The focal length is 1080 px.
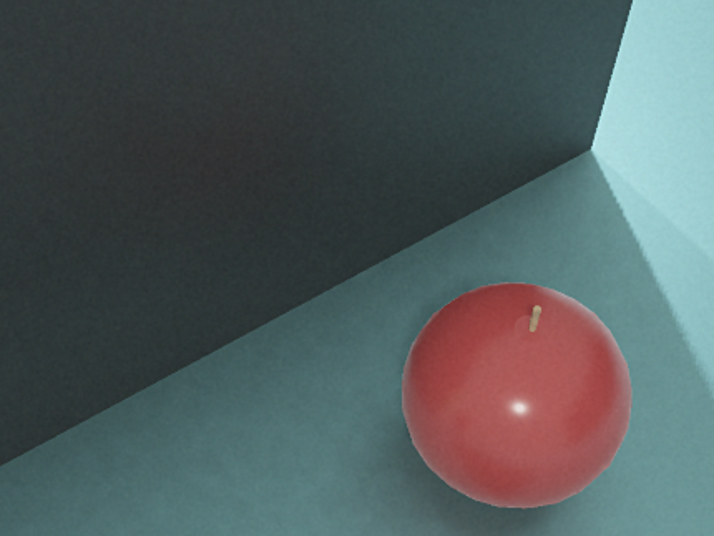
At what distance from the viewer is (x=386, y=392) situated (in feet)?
1.398

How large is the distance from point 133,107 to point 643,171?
28.3cm

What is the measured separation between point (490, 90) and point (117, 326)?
0.586 feet

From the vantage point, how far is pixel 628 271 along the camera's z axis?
18.77 inches

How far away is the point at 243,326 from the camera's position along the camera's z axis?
17.20 inches

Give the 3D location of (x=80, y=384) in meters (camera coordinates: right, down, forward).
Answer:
(-0.102, 0.043, 0.393)

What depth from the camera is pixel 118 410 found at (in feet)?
1.356

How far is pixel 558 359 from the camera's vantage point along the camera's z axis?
0.351 metres

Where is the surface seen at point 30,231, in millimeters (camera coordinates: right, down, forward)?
(-101, -11, 330)

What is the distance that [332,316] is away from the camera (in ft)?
1.480

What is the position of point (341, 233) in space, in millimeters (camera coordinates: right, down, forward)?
(-7, -14, 439)

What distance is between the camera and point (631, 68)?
575mm

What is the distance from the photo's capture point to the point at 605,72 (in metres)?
0.492

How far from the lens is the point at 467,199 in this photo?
19.15 inches
